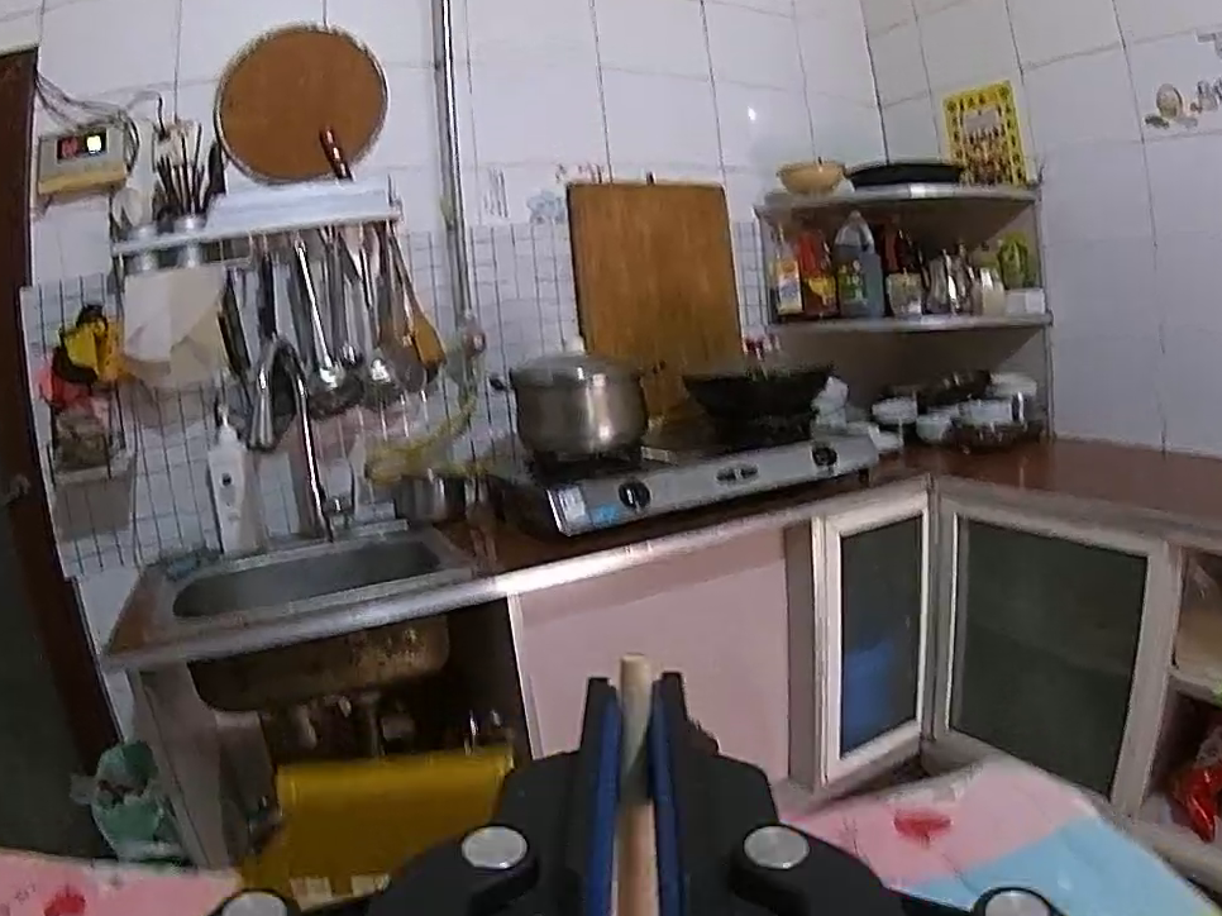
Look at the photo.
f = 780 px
<question>To pick up the pot located at <580, 401>, how wide is it across, in metres?</question>
<answer>0.23</answer>
